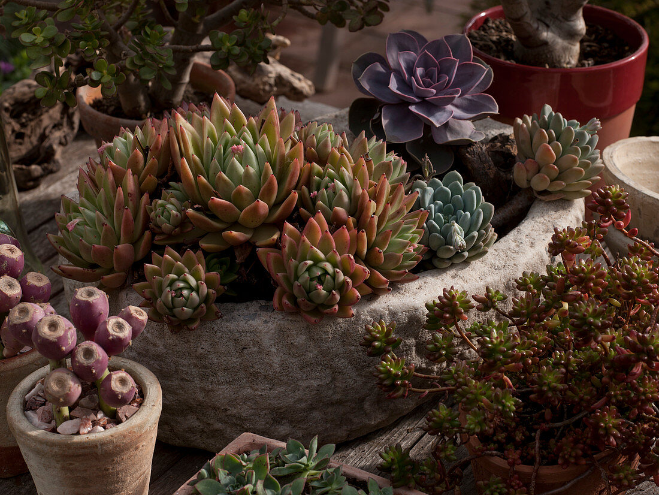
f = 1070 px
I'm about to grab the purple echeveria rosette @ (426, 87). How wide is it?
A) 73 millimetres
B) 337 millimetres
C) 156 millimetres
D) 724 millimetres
C)
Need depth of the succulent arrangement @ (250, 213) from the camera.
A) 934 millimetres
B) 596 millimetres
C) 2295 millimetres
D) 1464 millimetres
A)
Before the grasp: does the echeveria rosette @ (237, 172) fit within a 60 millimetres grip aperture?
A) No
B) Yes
A)
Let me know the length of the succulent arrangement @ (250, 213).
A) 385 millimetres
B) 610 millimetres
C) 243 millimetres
A)
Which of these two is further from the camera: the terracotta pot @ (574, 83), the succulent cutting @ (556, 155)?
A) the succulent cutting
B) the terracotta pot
B)
